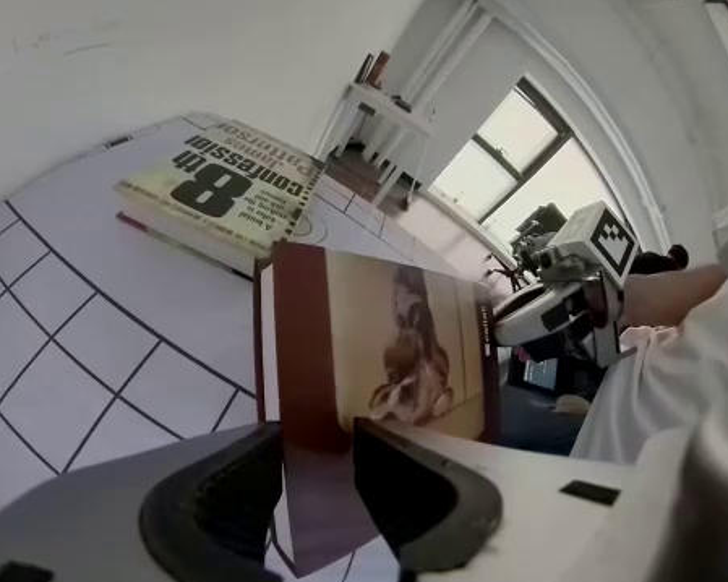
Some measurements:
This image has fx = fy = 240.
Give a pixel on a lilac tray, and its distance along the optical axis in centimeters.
I can't answer that: there isn't a lilac tray in the photo.
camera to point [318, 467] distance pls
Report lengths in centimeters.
9.0 centimetres from the camera.
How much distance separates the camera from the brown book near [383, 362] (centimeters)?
I'd say 12.2 centimetres.
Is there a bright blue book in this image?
No.
